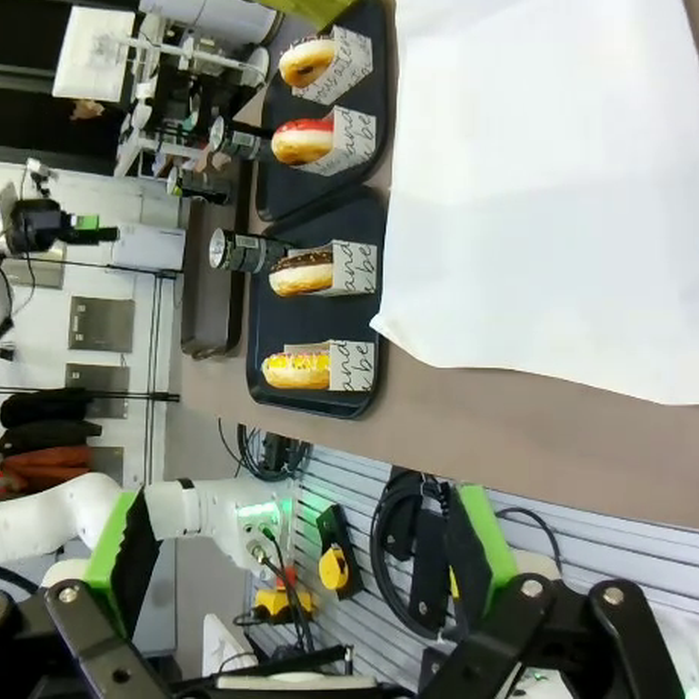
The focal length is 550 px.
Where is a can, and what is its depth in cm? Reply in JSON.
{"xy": [233, 251], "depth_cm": 65.1}
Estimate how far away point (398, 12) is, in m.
0.48
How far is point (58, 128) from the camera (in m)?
3.63
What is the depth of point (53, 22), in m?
3.53
